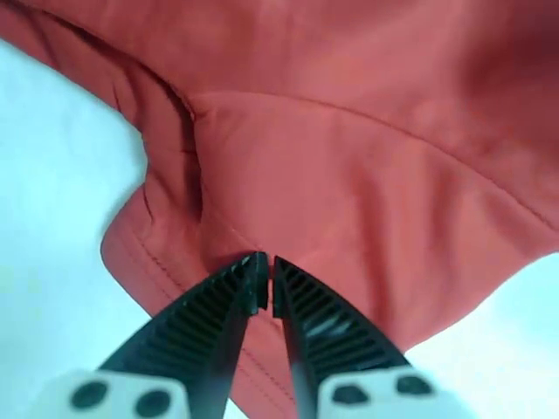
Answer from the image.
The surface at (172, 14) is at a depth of 12.6 cm.
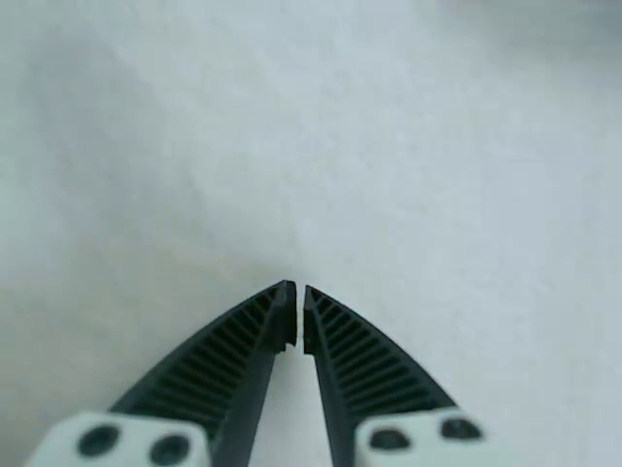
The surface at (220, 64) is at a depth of 14.3 cm.
